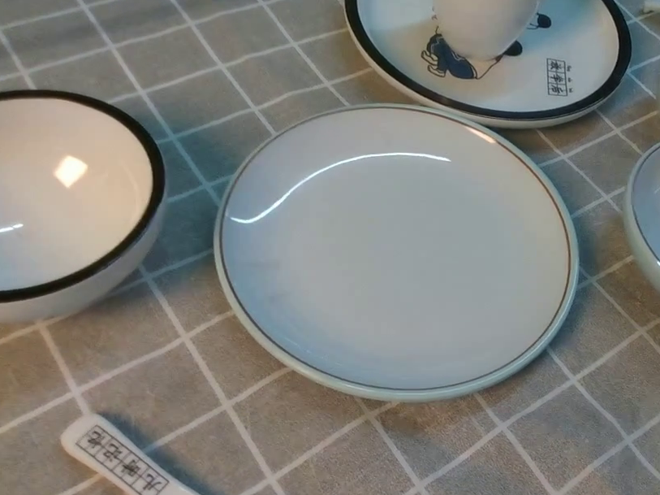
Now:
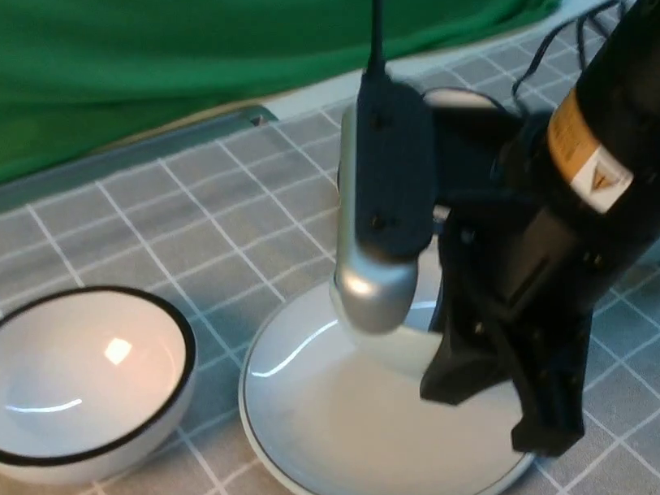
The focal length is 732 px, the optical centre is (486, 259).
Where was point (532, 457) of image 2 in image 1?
[544, 343]
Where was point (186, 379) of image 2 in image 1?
[152, 211]
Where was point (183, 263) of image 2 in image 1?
[156, 75]
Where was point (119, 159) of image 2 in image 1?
out of view
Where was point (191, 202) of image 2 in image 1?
[170, 4]
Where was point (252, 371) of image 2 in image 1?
[231, 214]
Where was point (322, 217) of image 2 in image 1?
[324, 39]
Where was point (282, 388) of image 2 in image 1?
[266, 235]
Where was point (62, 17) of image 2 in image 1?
out of view
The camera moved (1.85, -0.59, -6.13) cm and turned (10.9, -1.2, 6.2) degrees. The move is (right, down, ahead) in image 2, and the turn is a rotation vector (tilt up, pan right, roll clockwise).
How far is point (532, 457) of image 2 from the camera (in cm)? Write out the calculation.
Same point in image 1: (544, 343)
Lens distortion: small
Without the rotation = (544, 343) rotated by (-10.9, 1.2, -6.2) degrees = (579, 481)
Shift in x = 579 − 532 = 47 px
Pixels from centre = 579 − 486 = 93 px
Depth = (focal length × move right − pixels from centre × move ahead) ÷ shift = (732 × 1.85 − 93 × (-6.13)) ÷ 47 = (1354.2 − (-570.09)) ÷ 47 = 1924.29 ÷ 47 = 40.9 cm
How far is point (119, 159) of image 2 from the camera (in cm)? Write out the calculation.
Same point in image 1: out of view, so can't triangulate
Depth by eye ≈ 56.7 cm
